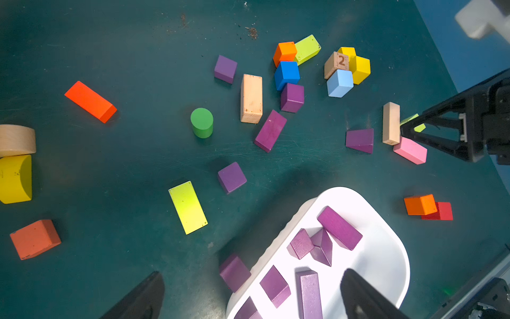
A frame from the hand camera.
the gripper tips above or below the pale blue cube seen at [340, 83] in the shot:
below
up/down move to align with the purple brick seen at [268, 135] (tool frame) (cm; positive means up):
1.1
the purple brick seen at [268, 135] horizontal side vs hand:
right
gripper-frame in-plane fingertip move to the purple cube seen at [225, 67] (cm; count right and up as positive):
[-4.0, 9.9]
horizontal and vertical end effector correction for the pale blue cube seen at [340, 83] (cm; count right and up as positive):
[15.1, 7.7]
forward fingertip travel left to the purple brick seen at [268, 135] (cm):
20.6
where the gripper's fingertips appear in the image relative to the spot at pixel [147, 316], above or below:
above
